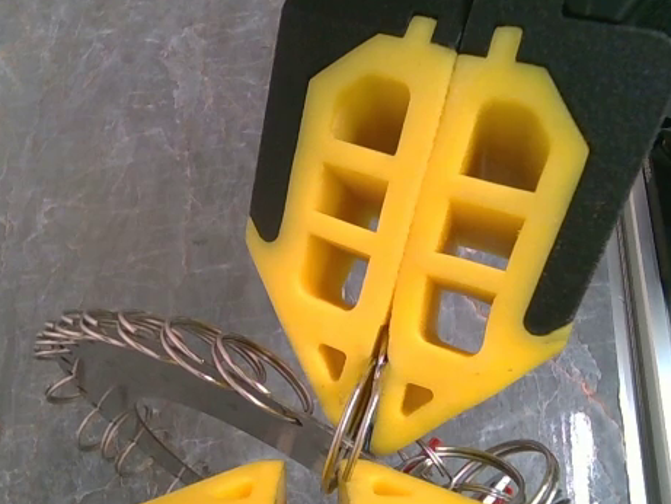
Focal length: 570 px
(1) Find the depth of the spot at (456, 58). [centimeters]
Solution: Approximately 8 cm
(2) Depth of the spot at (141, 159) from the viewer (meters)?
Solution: Approximately 0.37 m
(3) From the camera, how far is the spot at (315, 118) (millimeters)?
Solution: Approximately 89 mm
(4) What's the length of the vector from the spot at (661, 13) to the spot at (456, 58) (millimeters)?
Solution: Approximately 41 mm
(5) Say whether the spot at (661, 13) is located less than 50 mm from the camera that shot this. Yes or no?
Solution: No
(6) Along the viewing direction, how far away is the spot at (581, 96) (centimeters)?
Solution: Approximately 8 cm
